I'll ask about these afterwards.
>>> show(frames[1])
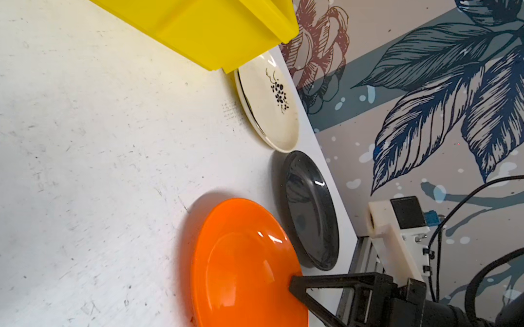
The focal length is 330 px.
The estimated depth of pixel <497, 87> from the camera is 21.7 in.
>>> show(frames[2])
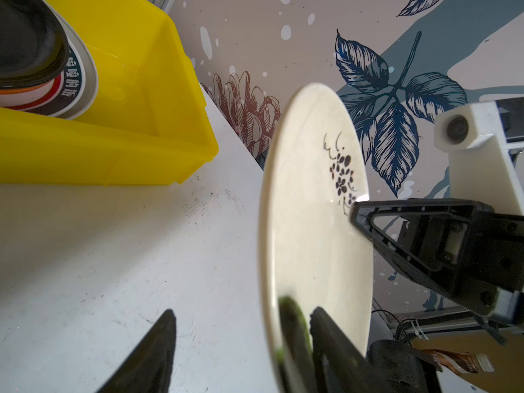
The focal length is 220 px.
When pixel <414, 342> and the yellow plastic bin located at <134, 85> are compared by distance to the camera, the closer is the yellow plastic bin located at <134, 85>.
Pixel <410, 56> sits 15.8 in from the camera.
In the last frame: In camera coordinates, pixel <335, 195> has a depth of 6.4 in.
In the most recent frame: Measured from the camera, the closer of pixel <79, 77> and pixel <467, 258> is pixel <467, 258>.
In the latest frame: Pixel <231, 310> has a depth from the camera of 12.0 in.
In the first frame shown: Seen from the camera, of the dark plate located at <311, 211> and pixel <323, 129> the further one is pixel <323, 129>.
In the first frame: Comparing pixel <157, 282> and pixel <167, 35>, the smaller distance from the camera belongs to pixel <157, 282>.
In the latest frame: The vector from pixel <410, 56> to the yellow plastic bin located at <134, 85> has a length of 18.5 in.
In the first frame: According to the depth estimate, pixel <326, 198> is 19.9 in from the camera.
